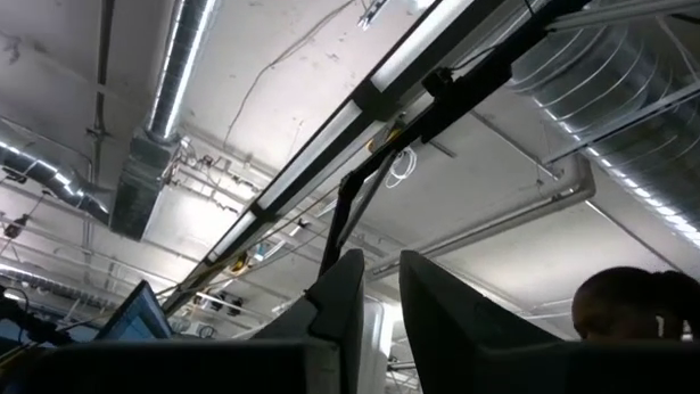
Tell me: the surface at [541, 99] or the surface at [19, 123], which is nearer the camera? surface at [541, 99]
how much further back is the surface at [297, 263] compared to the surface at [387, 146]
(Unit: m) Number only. 3.57
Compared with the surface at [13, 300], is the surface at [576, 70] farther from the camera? yes
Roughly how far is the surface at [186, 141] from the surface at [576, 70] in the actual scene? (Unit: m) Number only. 2.97
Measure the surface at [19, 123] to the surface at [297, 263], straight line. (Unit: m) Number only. 3.09
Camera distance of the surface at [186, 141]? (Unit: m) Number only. 3.28
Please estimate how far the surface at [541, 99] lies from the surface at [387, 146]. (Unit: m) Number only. 1.37
